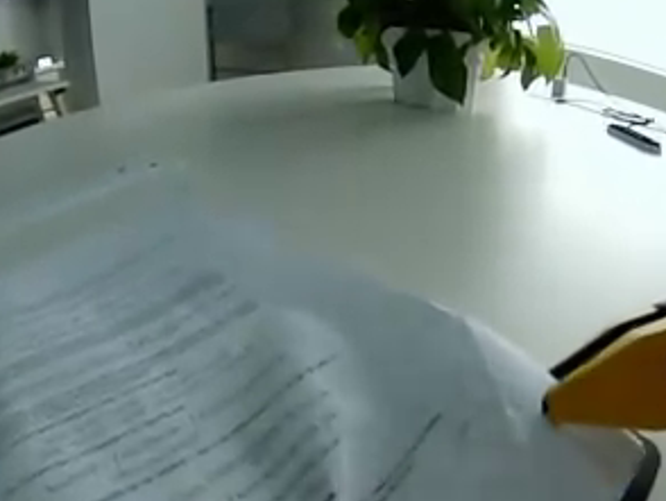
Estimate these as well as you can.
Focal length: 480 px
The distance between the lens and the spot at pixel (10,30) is 497 cm.
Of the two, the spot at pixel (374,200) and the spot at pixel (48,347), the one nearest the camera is the spot at pixel (48,347).
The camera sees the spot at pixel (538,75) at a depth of 72 cm.
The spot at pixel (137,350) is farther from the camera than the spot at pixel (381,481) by 5 cm.
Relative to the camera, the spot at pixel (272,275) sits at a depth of 24 cm.
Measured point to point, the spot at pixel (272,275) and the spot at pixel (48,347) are 11 cm apart.
